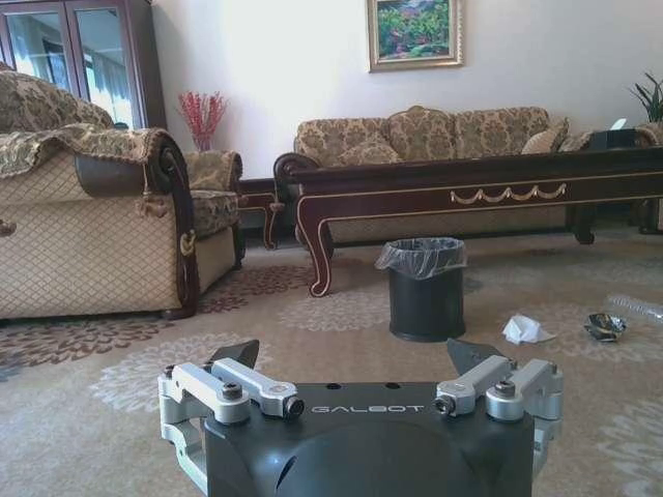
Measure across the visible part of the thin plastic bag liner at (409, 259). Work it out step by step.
Actual size ≈ 24.3 cm
Edge pixels: (378, 259), (466, 259)
Apparent size = 466 − 378 = 88 px
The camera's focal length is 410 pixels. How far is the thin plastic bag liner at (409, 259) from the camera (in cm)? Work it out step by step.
Depth = focal length × actual size ÷ apparent size = 410 × 24.3 ÷ 88 = 113.2 cm
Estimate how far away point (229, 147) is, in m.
3.559
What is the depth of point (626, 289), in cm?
146.1
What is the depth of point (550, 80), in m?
3.479
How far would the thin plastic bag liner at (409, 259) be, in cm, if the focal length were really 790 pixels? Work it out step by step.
Depth = focal length × actual size ÷ apparent size = 790 × 24.3 ÷ 88 = 218.1 cm
